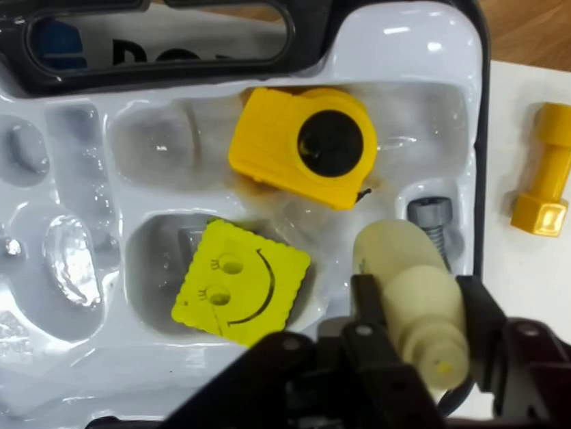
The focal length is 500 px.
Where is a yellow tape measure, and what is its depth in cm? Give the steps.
Position in the image: (294, 136)
Edge pixels: (240, 115), (373, 163)
Size in the image = √((373 - 240)² + (163 - 115)²) = 141 px
True size ≈ 6.3 cm
Distance from the camera = focal length · true size / size in the image = 500 · 6.3 / 141 = 22.3 cm
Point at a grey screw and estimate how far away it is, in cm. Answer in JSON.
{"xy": [429, 211], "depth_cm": 22.8}
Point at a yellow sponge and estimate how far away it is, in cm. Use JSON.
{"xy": [246, 280], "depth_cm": 22.5}
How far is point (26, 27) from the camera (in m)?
0.204
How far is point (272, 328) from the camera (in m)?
0.224
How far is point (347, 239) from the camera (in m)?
0.252
